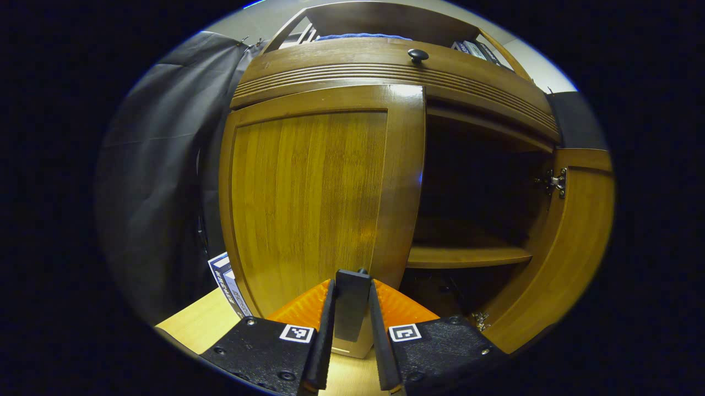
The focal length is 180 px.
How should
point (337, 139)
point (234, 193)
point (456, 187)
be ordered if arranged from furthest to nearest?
point (456, 187), point (234, 193), point (337, 139)

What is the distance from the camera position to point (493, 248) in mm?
236

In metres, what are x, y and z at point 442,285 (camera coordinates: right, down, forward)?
(0.304, 0.323, 0.479)

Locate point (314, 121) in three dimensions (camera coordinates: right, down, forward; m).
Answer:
(-0.038, -0.092, 0.156)

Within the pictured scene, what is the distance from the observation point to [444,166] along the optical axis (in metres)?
0.461

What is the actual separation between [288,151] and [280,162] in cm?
1.8

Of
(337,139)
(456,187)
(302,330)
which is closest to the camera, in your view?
(302,330)

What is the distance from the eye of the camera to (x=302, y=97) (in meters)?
0.153

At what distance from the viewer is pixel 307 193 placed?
172 millimetres

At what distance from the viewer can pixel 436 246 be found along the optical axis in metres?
0.258

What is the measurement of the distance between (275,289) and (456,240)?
32.4 centimetres

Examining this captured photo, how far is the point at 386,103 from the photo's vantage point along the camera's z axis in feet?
0.435

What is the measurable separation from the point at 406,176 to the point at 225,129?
0.264 meters

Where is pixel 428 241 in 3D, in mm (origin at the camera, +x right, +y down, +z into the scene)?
(132, 78, 282)

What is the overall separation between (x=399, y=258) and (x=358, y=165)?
10.5 cm

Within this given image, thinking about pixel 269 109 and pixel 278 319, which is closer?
pixel 278 319

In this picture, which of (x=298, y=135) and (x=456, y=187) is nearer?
(x=298, y=135)

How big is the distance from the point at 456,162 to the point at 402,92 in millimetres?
408

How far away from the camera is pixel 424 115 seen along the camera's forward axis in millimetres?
127

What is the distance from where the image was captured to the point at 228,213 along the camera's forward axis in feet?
0.696

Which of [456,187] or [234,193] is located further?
[456,187]

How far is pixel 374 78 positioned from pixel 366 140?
0.110 meters

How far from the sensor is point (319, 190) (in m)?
0.167
